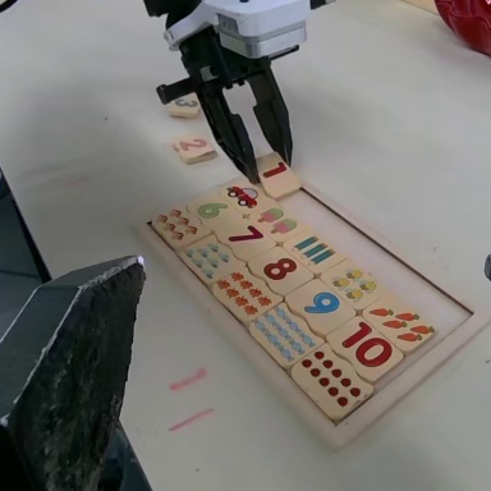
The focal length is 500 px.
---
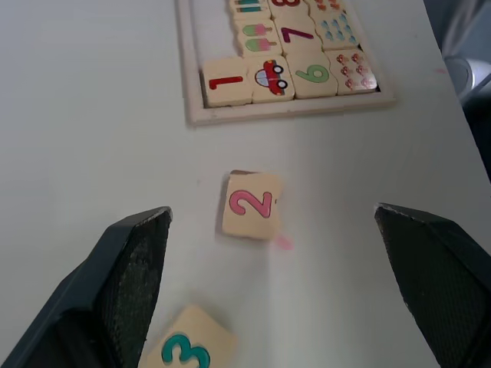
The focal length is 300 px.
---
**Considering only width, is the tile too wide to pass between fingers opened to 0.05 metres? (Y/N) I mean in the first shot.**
N.

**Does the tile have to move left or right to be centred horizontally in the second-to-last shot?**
Left.

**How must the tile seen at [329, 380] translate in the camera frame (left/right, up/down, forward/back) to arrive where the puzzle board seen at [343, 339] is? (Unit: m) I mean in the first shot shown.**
Right: 0.010 metres, then up: 0.017 metres, then forward: 0.019 metres.

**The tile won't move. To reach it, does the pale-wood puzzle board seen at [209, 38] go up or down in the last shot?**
Down.

